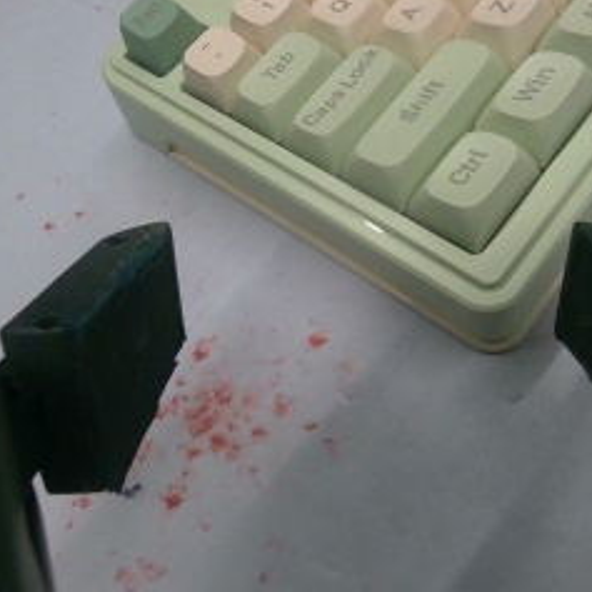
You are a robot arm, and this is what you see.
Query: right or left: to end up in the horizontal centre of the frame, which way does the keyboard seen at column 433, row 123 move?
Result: left
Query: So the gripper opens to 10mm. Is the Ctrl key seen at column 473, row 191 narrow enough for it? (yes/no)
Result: no
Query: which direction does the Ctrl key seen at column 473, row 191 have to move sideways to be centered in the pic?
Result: left
